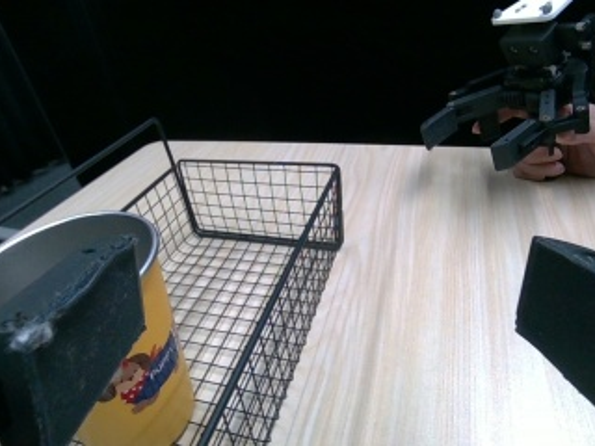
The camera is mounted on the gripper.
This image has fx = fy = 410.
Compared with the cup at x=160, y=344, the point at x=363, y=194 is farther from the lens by 23.6 centimetres.
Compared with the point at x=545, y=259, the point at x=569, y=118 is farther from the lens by 21.8 centimetres.
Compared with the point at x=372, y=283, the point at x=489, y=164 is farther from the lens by 13.3 centimetres.
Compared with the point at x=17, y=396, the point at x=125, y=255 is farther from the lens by 2.5 centimetres.
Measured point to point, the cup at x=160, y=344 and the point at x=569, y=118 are 32.0 centimetres apart.
